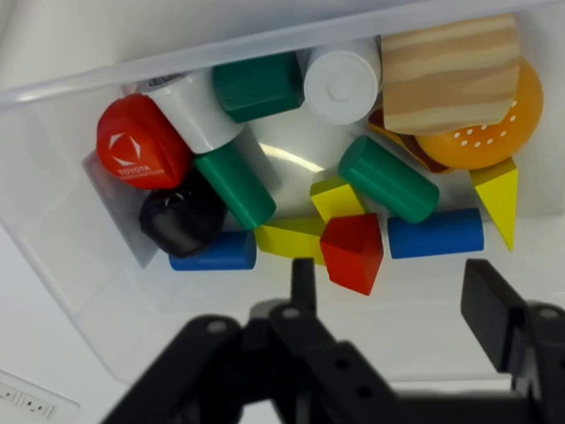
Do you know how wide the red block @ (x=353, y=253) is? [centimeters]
4 cm
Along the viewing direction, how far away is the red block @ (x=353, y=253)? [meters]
0.29 m
